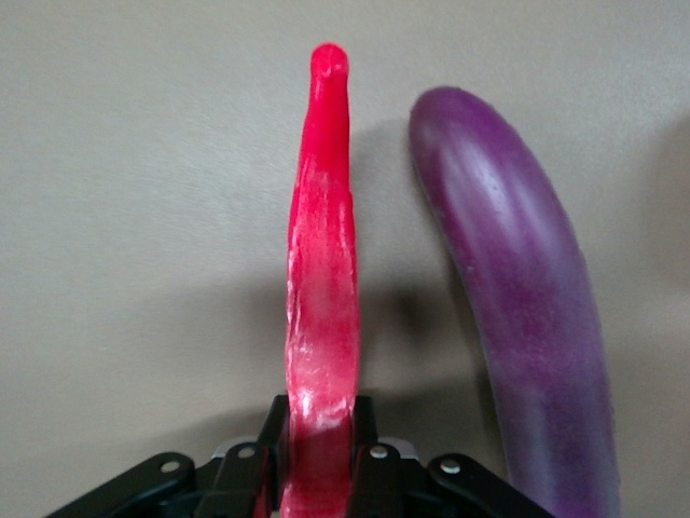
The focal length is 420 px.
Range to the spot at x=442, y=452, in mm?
Approximately 170 millimeters

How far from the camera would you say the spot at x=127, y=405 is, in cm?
Approximately 16.3 centimeters

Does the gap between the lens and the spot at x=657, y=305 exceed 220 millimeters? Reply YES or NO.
NO

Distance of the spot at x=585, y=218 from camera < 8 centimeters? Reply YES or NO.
NO

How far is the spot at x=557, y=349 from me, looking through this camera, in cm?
Approximately 13.4 centimeters

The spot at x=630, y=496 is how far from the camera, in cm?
Approximately 17.5 centimeters

